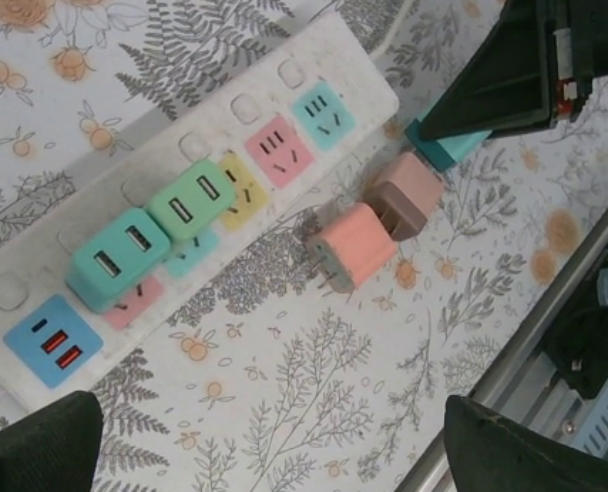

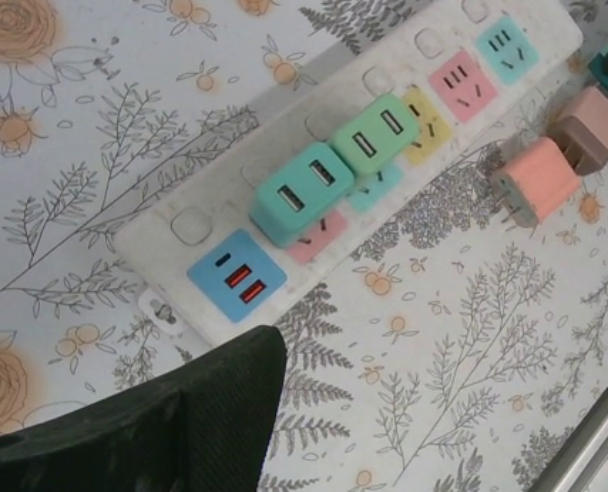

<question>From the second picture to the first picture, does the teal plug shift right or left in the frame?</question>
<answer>left</answer>
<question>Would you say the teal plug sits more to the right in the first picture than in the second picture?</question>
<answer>no</answer>
